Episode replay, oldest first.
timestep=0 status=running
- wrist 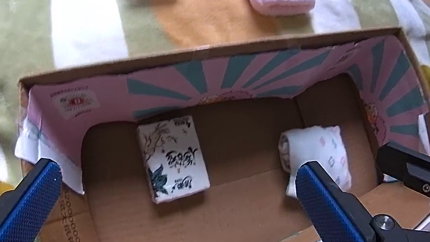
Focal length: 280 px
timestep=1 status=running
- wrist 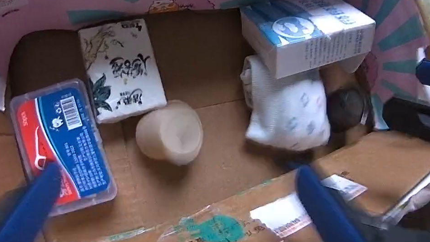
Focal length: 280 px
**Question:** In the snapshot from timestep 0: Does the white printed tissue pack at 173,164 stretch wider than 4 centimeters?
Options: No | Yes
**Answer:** Yes

